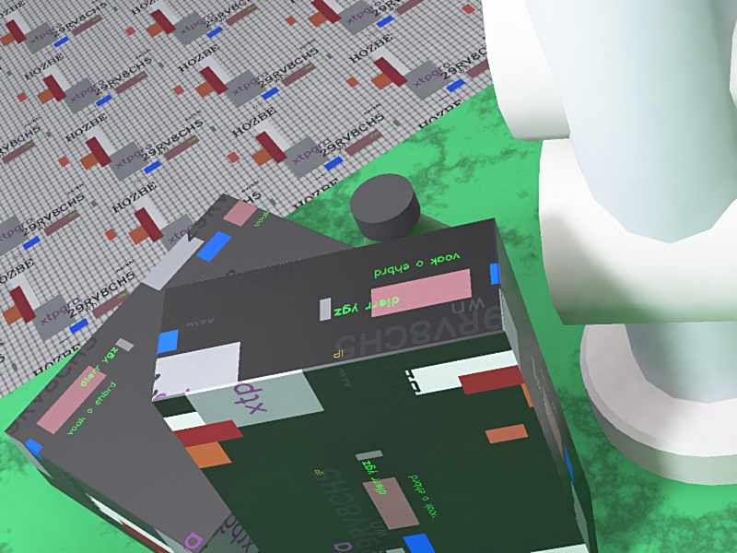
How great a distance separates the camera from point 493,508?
63.4cm

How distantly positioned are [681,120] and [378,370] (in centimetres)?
15.4

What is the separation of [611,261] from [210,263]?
299 millimetres

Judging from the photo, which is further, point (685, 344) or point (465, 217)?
point (465, 217)

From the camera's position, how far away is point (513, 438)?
0.593 metres

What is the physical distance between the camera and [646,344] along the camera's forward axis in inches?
27.34

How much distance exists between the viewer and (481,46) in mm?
2316

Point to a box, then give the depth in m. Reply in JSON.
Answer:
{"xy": [376, 402], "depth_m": 0.573}

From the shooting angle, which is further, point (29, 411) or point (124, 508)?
point (29, 411)

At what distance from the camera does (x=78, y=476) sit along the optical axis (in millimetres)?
767

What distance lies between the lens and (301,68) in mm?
2421

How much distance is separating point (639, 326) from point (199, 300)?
0.730 feet

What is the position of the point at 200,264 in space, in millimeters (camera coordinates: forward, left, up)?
(845, 101, 7)

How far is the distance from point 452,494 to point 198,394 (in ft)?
0.428

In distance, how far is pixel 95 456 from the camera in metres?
0.773

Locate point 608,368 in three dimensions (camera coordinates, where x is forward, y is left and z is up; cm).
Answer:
(73.9, -12.6, -4.8)

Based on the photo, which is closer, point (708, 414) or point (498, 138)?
point (708, 414)

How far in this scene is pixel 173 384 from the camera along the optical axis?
1.878ft
